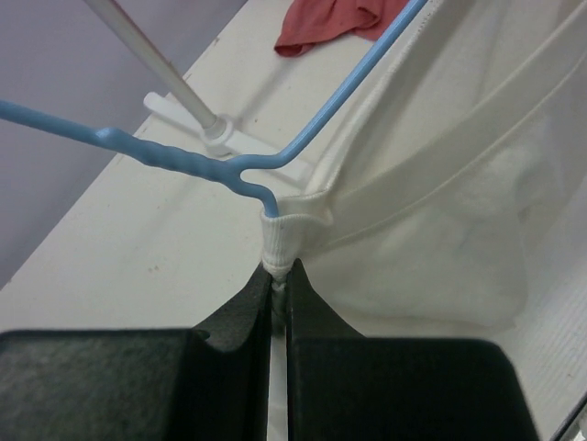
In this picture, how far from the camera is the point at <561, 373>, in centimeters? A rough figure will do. ~31 cm
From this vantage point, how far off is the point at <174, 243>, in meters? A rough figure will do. ~0.52 m
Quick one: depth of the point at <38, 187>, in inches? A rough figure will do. ~24 in
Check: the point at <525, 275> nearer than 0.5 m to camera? yes
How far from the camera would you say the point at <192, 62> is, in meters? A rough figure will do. ~0.66 m
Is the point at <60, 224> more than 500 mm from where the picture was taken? yes
